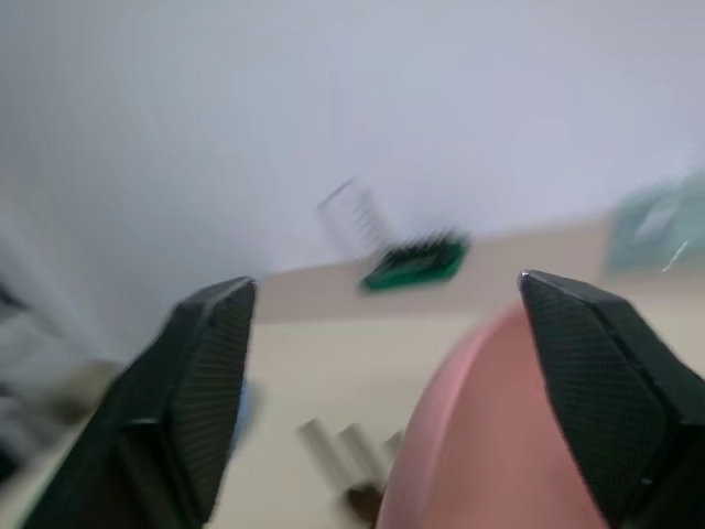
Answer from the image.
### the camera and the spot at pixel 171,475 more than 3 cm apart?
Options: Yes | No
Yes

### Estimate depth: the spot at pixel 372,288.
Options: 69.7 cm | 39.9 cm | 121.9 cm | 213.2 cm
69.7 cm

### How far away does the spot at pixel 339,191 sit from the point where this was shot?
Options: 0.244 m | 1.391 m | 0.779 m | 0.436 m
0.779 m

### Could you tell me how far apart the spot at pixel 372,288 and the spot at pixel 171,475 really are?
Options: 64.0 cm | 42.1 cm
64.0 cm

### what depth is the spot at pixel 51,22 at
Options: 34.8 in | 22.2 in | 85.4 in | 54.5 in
34.8 in

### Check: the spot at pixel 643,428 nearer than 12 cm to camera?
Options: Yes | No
Yes

